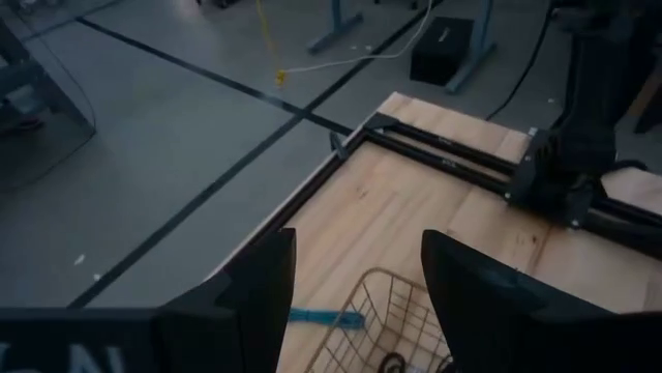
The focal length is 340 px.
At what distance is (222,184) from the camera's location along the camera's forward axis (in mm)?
1885

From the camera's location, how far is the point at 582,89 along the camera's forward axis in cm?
44.2

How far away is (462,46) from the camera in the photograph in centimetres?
218.8

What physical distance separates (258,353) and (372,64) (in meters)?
2.66

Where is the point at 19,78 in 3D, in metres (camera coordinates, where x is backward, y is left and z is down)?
(-2.018, 1.910, -0.676)

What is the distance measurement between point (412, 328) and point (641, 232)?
380 millimetres

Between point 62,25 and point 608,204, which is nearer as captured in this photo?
point 608,204

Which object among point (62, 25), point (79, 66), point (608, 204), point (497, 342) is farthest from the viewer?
point (62, 25)

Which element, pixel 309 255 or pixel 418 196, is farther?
pixel 418 196

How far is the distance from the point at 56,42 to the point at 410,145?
4.36m

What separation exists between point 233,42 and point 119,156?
4.920 ft

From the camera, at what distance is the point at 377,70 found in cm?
246.5

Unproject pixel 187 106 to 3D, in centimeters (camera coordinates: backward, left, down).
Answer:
(-245.6, 107.2, -61.3)

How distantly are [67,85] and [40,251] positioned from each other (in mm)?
1797

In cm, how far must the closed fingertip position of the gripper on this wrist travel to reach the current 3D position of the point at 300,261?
48.0

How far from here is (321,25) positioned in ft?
10.09

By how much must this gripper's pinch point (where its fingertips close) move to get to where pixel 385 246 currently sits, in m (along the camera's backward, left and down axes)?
(-0.465, -0.079, 0.078)

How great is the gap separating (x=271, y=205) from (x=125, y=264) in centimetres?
75.7

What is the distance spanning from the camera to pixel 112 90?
8.954ft

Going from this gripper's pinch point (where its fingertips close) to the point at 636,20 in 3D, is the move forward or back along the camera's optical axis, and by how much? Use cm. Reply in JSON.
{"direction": "forward", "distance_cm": 19.1}

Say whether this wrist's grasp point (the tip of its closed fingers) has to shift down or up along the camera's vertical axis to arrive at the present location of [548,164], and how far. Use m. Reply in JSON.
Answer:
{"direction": "up", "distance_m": 0.059}

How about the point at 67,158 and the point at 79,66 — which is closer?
the point at 67,158

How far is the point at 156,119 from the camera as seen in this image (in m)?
2.39

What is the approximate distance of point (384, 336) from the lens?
481 mm

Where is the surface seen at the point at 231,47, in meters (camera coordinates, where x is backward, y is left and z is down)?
(-2.983, 0.914, -1.273)

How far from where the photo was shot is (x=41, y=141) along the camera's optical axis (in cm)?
237.4

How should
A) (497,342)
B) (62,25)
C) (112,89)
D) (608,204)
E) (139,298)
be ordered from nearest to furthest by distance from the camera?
1. (497,342)
2. (608,204)
3. (139,298)
4. (112,89)
5. (62,25)
